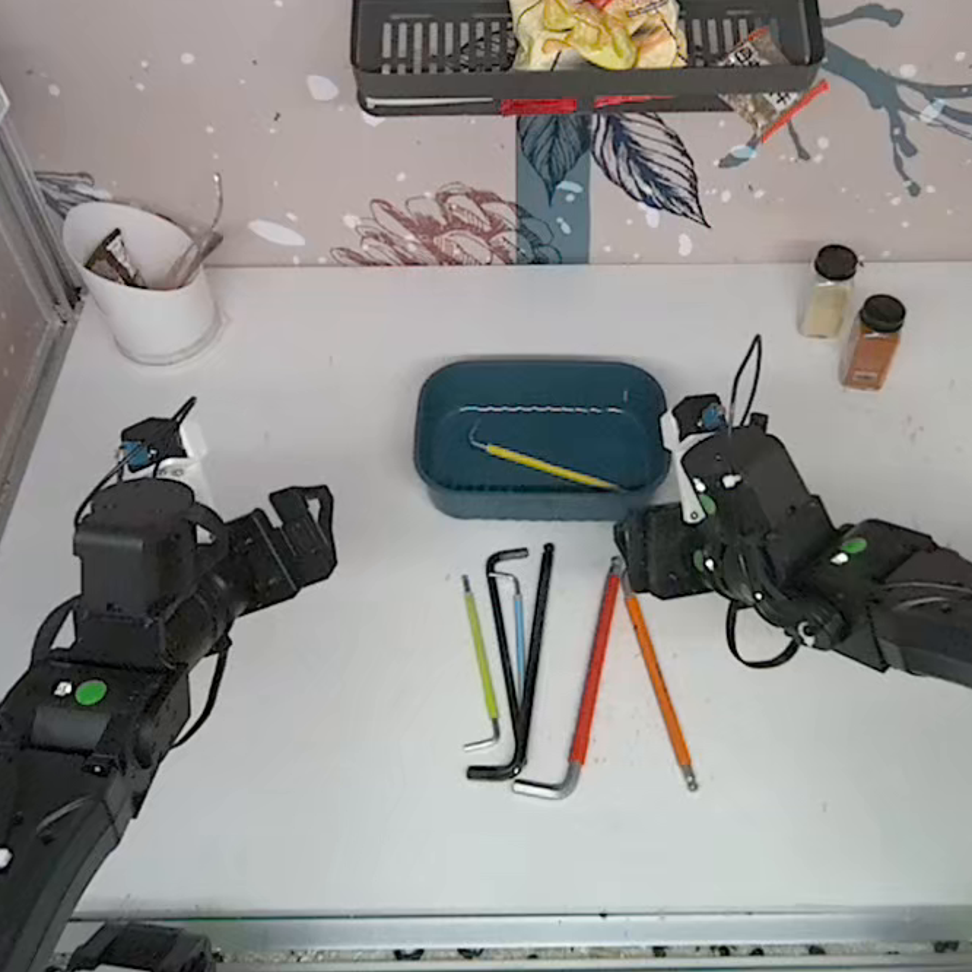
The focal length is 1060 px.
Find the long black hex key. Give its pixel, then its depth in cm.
(548, 553), 100.5 cm
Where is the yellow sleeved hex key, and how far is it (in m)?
(470, 425), 1.092 m
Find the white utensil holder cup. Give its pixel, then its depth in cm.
(158, 305), 112.2 cm
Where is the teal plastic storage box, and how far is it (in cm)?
(580, 440), 109.1 cm
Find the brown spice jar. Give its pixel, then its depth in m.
(869, 365), 1.101 m
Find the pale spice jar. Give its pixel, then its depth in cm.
(826, 313), 115.9 cm
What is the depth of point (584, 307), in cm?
121.3
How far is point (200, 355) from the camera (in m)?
1.159
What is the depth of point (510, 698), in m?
0.913
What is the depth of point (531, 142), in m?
1.162
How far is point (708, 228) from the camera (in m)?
1.252
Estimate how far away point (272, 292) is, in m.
1.229
